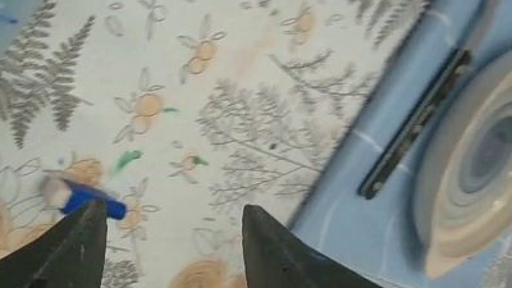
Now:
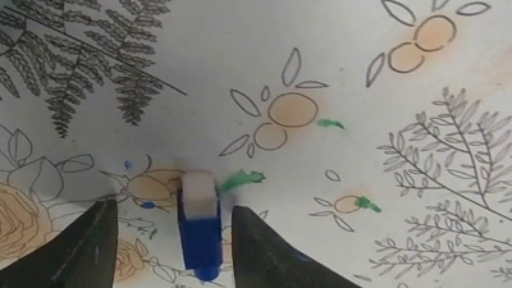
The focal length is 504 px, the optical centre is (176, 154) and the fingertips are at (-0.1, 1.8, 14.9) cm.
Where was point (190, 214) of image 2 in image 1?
[101, 191]
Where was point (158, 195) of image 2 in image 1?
[80, 180]
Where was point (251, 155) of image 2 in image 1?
[131, 139]
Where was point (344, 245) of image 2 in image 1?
[194, 194]
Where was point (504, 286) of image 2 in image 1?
[284, 204]
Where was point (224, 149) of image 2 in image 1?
[116, 138]
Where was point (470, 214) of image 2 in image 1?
[252, 155]
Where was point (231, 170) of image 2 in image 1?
[121, 153]
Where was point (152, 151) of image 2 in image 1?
[75, 148]
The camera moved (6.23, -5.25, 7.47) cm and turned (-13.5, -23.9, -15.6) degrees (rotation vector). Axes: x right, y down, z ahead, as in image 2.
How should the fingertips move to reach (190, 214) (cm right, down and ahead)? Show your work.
In image 1: (101, 191)
Lens distortion: small
With the camera's turn undone = (101, 191) rotated by (13.5, 23.9, 15.6) degrees = (323, 78)
Parallax in y = 78 - 214 = -136 px
Pixels from centre = 78 - 154 = -76 px
Depth = (focal length * move down - pixels from centre * move ahead) / parallax = (504 * (-5.25) - (-76) * 7.47) / (-136) = (-2646 - (-567.72)) / (-136) = -2078.28 / (-136) = 15.3 cm
Right of the camera = (x - centre x) * depth / focal length = (190 - 176) * 15.3 / 504 = 0.4 cm
Down from the camera = (y - centre y) * depth / focal length = (214 - 154) * 15.3 / 504 = 1.8 cm
Offset = (right, down, depth) - fingertips = (0.4, 1.8, 15.3) - (-0.1, 1.8, 14.9) = (0.5, 0.0, 0.4) cm
Between the fingers? yes
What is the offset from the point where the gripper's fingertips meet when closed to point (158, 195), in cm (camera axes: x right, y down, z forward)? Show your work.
In image 1: (80, 180)
Lens distortion: small
With the camera's turn undone = (80, 180) rotated by (13.5, 23.9, 15.6) degrees = (305, 61)
Parallax in x = 305 - 158 = 147 px
Pixels from centre = 305 - 176 = 129 px
Depth = (focal length * move right - pixels from centre * move ahead) / parallax = (504 * 6.23 - 129 * 7.47) / 147 = (3139.92 - 963.63) / 147 = 2176.29 / 147 = 14.8 cm
Right of the camera = (x - centre x) * depth / focal length = (158 - 176) * 14.8 / 504 = -0.5 cm
Down from the camera = (y - centre y) * depth / focal length = (195 - 154) * 14.8 / 504 = 1.2 cm
Offset = (right, down, depth) - fingertips = (-0.5, 1.2, 14.8) - (-0.1, 1.8, 14.9) = (-0.4, -0.6, -0.1) cm
Between the fingers? yes
